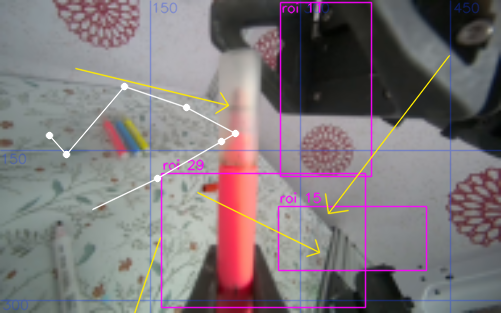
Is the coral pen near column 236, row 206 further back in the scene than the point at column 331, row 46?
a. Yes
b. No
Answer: b
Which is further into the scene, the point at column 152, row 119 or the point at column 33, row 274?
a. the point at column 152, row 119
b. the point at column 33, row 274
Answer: a
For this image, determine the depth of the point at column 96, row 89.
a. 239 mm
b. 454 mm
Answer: b
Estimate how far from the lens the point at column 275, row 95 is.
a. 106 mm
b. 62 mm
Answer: a
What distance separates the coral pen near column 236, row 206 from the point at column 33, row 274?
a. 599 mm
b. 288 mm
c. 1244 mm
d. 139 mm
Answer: b
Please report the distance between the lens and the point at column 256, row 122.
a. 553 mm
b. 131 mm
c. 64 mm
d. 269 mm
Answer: c
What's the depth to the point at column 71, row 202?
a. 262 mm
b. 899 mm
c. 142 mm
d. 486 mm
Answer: a
